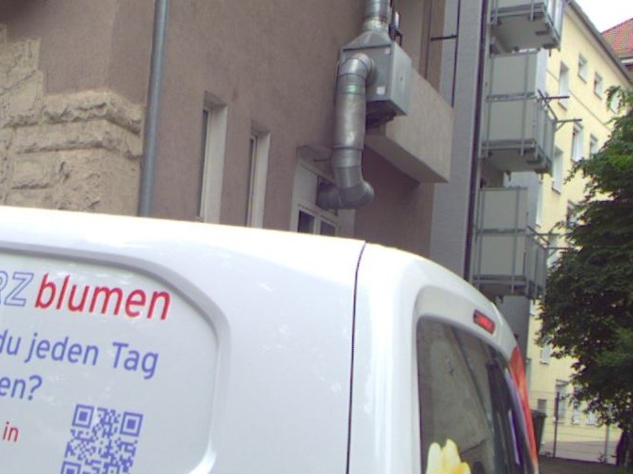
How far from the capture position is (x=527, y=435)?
85.9 inches

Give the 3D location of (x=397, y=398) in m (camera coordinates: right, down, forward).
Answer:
(0.13, 0.27, 1.61)

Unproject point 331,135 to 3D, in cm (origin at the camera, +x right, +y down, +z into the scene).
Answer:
(12, -119, 1188)

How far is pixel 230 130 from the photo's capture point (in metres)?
9.43

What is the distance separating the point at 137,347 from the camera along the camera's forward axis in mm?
1723

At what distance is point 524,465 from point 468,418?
428mm

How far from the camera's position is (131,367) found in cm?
169

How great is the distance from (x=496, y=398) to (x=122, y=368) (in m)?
0.85

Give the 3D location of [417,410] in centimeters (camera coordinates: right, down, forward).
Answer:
(16, 28, 159)

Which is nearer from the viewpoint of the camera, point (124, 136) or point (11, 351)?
point (11, 351)

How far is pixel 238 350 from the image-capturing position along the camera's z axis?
1.48 m

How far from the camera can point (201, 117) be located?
29.1 feet

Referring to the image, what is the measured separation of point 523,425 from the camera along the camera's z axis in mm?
2191

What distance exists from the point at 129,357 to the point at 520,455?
972mm

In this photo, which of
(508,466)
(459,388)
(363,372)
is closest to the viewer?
(363,372)

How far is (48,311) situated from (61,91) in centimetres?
639

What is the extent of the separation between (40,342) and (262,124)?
8.52m

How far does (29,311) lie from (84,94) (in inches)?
243

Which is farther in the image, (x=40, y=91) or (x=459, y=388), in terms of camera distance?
(x=40, y=91)

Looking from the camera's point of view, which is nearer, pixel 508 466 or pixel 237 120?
pixel 508 466

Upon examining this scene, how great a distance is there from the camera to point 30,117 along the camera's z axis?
7.82 meters

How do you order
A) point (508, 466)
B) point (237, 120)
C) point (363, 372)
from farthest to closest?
point (237, 120), point (508, 466), point (363, 372)

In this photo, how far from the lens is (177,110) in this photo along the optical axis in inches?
336
